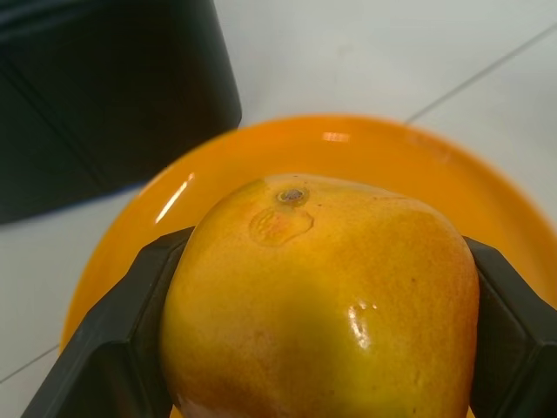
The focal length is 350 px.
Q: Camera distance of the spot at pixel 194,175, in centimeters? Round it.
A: 20
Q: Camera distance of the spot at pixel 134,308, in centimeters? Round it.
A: 6
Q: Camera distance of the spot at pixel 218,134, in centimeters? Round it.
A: 22
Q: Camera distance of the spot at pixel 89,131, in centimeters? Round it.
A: 19
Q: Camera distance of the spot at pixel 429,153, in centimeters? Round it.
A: 18
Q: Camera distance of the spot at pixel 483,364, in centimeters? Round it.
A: 7
